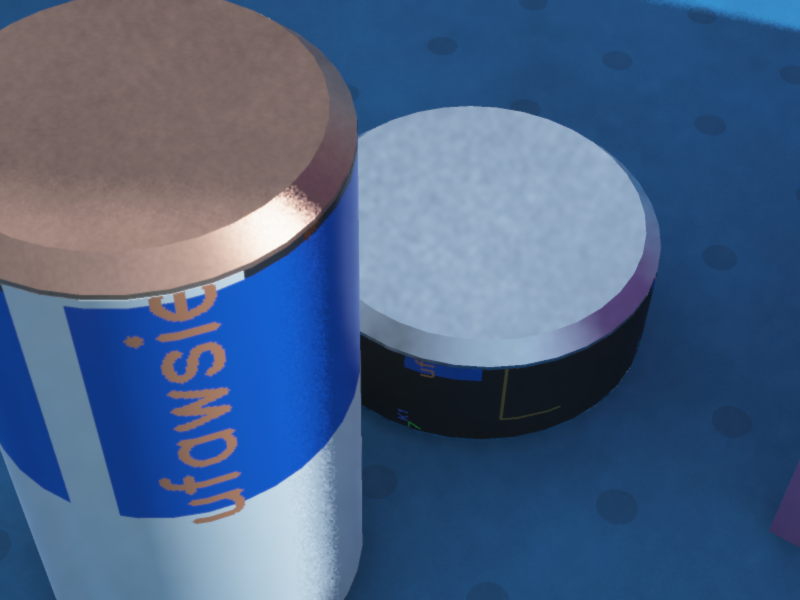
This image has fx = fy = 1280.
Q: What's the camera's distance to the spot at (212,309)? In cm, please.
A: approx. 17.3 centimeters
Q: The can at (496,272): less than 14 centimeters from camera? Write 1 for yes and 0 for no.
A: 0
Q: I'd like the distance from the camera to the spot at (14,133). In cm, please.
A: approx. 18.1 centimeters
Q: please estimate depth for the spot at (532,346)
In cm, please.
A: approx. 27.2 centimeters
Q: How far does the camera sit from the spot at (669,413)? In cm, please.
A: approx. 30.3 centimeters
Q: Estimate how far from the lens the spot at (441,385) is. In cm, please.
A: approx. 27.8 centimeters
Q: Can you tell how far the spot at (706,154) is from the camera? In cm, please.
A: approx. 36.4 centimeters
